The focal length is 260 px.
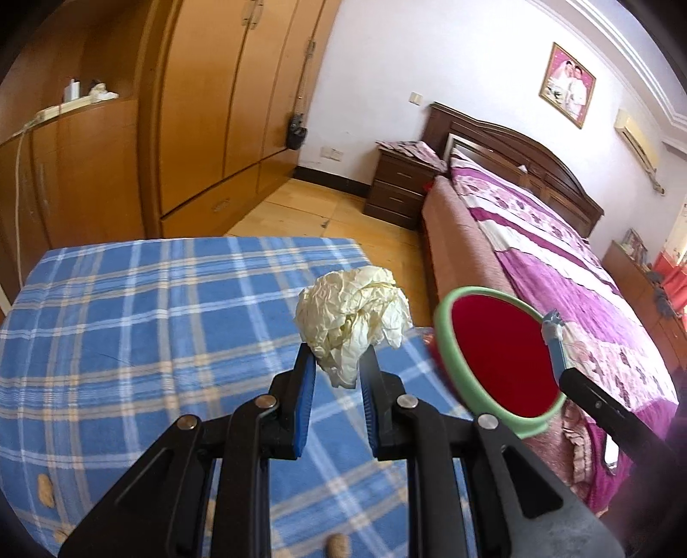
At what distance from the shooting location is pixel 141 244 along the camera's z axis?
30.5cm

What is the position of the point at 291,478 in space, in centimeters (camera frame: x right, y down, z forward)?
(-3.8, 15.0, 16.1)

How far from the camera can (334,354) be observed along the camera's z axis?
0.337ft

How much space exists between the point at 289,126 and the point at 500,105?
5.381 feet

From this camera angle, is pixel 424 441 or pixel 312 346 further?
pixel 312 346

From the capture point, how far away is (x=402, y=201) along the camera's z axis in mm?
1783

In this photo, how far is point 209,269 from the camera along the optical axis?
309mm

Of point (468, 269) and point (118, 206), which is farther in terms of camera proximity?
point (468, 269)

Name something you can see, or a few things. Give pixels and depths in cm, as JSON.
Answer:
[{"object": "bin", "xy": [503, 356], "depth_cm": 41.3}, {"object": "blue plaid table", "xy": [129, 309], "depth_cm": 22.6}]

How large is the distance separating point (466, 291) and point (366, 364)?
1.090 ft

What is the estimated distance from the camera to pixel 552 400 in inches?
10.22

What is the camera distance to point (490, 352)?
1.413ft

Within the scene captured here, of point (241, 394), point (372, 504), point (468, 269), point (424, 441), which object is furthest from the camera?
point (468, 269)

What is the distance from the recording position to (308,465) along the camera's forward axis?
0.568ft

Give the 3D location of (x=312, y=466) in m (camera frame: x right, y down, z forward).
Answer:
(-0.022, 0.145, 0.173)

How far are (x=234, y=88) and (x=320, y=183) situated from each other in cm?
139.3

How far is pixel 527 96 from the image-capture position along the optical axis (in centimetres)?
130.4

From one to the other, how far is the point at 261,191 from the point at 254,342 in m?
1.501
